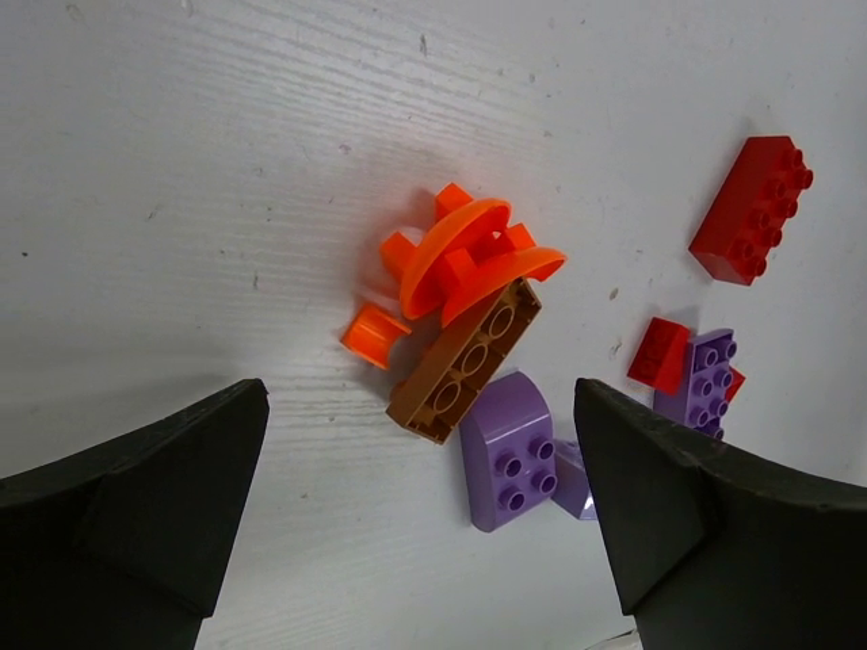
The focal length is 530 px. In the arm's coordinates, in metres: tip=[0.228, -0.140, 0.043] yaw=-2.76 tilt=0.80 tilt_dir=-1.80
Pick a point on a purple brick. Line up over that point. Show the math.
Purple brick: pixel (507, 429)
Going straight down, the gripper lands at: (375, 363)
Offset right in the image ≈ 0.048 m
Offset up in the image ≈ -0.032 m
Image right, in the arm's axes = (cos(yaw), sin(yaw)) = (cos(-2.76), sin(-2.76)) = (-0.928, -0.372)
Image up, in the arm's axes = (-sin(yaw), cos(yaw)) = (0.372, -0.928)
Move = offset right * image right + offset up * image up = 0.048 * (-0.928, -0.372) + (-0.032) * (0.372, -0.928) = (-0.056, 0.012) m
Target = tip + move = (0.228, -0.140) + (-0.056, 0.012) = (0.172, -0.128) m
Length of the move = sqrt((-0.056)^2 + 0.012^2) = 0.057 m
Lined up to begin with (within 0.02 m)? 0.057 >= 0.02, so no
